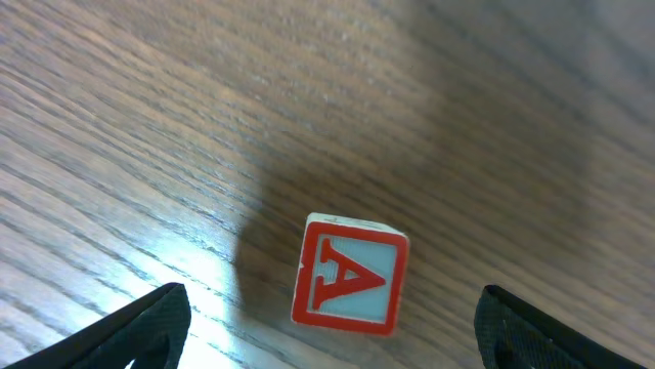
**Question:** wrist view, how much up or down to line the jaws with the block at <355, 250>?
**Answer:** Up by 16 mm

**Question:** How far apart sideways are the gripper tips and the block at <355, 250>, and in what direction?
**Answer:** Right by 8 mm

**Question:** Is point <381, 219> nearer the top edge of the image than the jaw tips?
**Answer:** Yes

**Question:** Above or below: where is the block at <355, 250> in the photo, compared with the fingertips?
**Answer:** Above

